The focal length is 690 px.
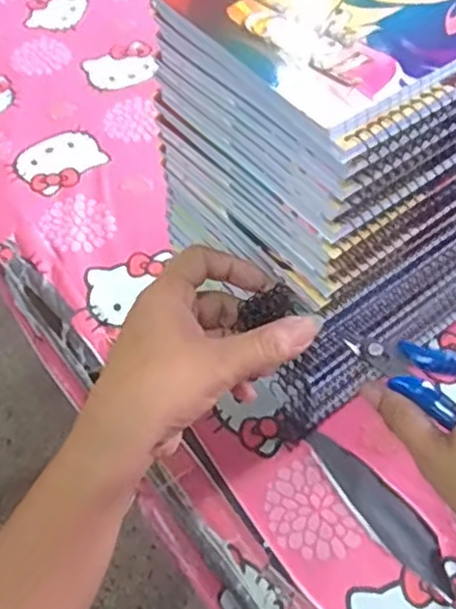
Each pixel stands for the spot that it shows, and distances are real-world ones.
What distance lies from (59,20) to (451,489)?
0.703 metres

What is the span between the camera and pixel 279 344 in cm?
33.9

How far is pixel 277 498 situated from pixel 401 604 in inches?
3.84

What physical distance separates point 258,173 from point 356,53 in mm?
75

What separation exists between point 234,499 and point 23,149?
1.337 ft

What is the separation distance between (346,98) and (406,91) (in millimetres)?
27

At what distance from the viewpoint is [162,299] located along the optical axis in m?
0.342

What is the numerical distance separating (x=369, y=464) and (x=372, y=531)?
4.7 centimetres

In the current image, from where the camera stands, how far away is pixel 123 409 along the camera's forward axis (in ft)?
1.049

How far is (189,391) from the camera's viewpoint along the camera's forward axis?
1.065 feet

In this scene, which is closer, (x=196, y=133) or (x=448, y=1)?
(x=448, y=1)

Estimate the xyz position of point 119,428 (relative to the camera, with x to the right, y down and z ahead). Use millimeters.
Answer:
(-49, 57, 318)

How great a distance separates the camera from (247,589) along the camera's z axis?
1.305 feet

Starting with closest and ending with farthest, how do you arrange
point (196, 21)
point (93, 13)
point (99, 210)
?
1. point (196, 21)
2. point (99, 210)
3. point (93, 13)

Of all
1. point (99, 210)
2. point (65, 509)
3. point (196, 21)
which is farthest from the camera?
point (99, 210)

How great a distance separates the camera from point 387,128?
0.300 metres

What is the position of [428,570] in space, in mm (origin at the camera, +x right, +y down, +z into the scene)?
(119, 158, 394)

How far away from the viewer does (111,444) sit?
0.316 meters

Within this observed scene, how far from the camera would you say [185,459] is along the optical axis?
1.488ft

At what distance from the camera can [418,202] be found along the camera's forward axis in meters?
0.361

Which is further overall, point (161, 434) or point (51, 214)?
point (51, 214)

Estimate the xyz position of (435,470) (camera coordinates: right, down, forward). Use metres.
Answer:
(0.099, 0.080, 0.322)

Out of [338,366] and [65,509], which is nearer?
[65,509]
